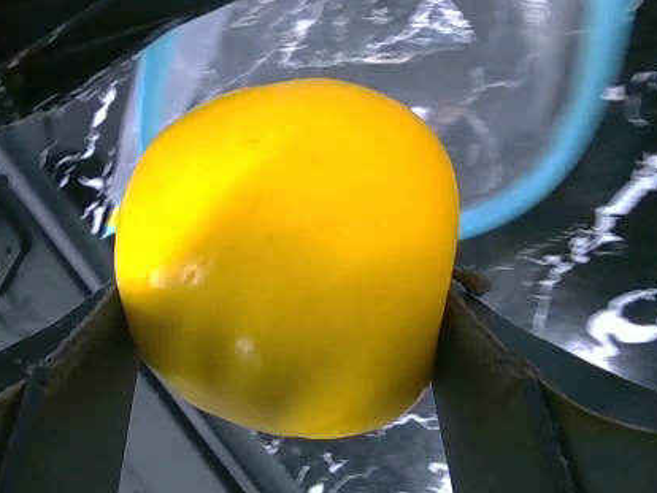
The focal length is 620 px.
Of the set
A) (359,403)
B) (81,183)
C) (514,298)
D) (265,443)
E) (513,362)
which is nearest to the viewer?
(513,362)

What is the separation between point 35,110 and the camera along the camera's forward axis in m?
0.159

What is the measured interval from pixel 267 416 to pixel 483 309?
0.046 meters

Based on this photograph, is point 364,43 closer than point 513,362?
No

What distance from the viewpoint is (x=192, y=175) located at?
114mm

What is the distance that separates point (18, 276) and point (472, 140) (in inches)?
13.79

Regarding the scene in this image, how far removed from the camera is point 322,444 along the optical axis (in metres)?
0.343

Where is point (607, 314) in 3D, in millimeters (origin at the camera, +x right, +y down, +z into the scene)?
(119, 29, 276)

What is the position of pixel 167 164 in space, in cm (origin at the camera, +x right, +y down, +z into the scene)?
(-3.1, -1.6, 11.9)

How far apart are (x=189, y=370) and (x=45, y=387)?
3.7cm

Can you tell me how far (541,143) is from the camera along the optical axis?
285 mm

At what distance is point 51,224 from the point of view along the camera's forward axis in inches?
17.43

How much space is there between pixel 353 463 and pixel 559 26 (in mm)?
239

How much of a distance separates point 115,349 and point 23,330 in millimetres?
390

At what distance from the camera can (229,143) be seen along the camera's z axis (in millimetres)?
115

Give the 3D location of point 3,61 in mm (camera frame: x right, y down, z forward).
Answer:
(-76, -43, 138)

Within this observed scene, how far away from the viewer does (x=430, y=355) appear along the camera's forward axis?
0.416 feet

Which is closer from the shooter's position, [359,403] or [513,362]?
[513,362]

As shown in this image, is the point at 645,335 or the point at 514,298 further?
the point at 514,298

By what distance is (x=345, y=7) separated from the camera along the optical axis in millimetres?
328

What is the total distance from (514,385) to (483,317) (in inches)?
1.05

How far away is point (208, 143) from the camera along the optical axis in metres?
0.116

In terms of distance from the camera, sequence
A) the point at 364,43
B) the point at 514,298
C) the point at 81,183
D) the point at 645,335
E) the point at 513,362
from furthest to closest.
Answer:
the point at 81,183 → the point at 364,43 → the point at 514,298 → the point at 645,335 → the point at 513,362
